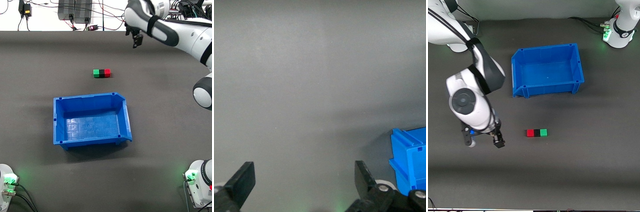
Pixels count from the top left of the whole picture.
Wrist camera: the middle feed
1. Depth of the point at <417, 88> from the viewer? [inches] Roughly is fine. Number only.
23
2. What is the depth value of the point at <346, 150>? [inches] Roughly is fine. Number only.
24
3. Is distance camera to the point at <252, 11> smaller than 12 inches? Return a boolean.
false
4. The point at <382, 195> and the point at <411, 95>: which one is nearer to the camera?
point at <382, 195>
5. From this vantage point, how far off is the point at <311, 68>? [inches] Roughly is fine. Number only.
22
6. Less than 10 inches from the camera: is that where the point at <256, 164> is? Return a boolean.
false
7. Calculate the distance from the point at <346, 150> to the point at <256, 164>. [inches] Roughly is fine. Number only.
13
